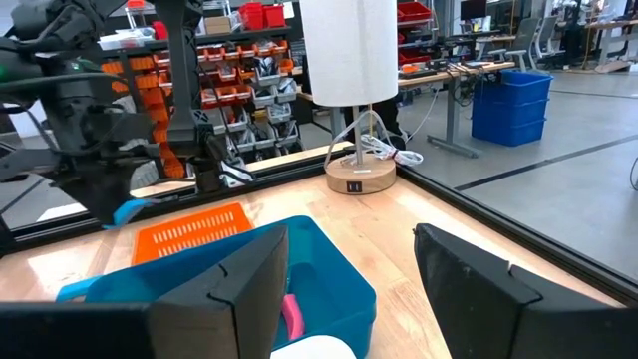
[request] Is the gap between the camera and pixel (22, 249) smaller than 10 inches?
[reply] nope
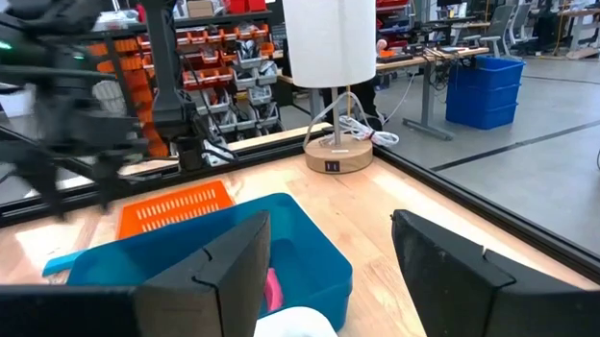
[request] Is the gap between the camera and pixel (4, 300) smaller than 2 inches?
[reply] yep
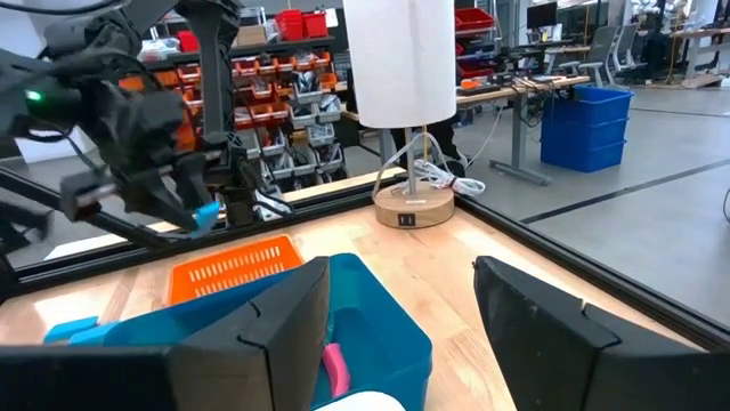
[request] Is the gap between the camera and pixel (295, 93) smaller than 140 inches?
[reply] yep
